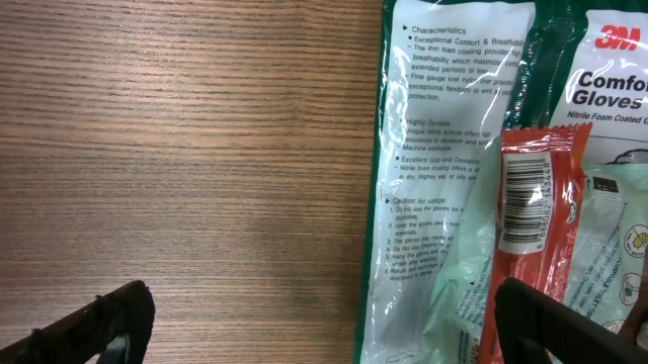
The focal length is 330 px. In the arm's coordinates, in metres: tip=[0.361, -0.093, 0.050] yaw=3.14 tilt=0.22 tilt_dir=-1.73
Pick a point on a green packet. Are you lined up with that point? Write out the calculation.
Green packet: at (601, 293)
Going straight down, the gripper lands at: (318, 223)
Offset right in the image ≈ 0.110 m
Offset up in the image ≈ -0.016 m
Image right, in the arm's axes = (cos(yaw), sin(yaw)) = (cos(3.14), sin(3.14)) = (-1.000, 0.002)
Image up, in the arm's axes = (-sin(yaw), cos(yaw)) = (-0.002, -1.000)
Move = offset right × image right + offset up × image up = 0.110 × (-1.000, 0.002) + (-0.016) × (-0.002, -1.000) = (-0.110, 0.016) m
New position = tip + move = (0.361, -0.093) + (-0.110, 0.016) = (0.251, -0.077) m
Length of the move = √((-0.110)² + 0.016²) = 0.111 m
Lined up (within 0.02 m)? 0.111 ≥ 0.02, so no
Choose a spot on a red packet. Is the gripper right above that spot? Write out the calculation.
Red packet: at (543, 176)
Going straight down, the gripper lands at: (318, 223)
Offset right in the image ≈ 0.069 m
Offset up in the image ≈ 0.034 m
Image right, in the arm's axes = (cos(yaw), sin(yaw)) = (cos(3.14), sin(3.14)) = (-1.000, 0.002)
Image up, in the arm's axes = (-sin(yaw), cos(yaw)) = (-0.002, -1.000)
Move = offset right × image right + offset up × image up = 0.069 × (-1.000, 0.002) + 0.034 × (-0.002, -1.000) = (-0.069, -0.034) m
New position = tip + move = (0.361, -0.093) + (-0.069, -0.034) = (0.292, -0.127) m
Length of the move = √((-0.069)² + (-0.034)²) = 0.077 m
Lined up (within 0.02 m)? 0.077 ≥ 0.02, so no
